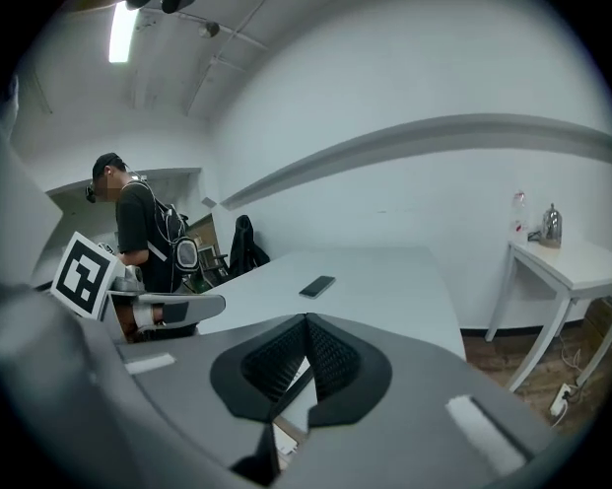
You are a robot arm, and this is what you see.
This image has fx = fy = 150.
depth of the phone at pixel column 316, row 286 About 23.4 in.
More than 19 in between the camera and the spot at pixel column 400, row 146? Yes.
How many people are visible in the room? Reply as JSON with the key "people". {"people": 1}
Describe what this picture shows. A fisheye view from a gripper shows a white-walled room with white tables, a dark flat device on one of them, and a person in dark clothes and a cap on the left.
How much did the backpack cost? The photo can't tell me what the backpack cost.
What is the distance between the camera and the spot at pixel column 298, row 199? About 54.5 in.
Quick one: depth of the spot at pixel column 265, row 317? About 17.9 in.
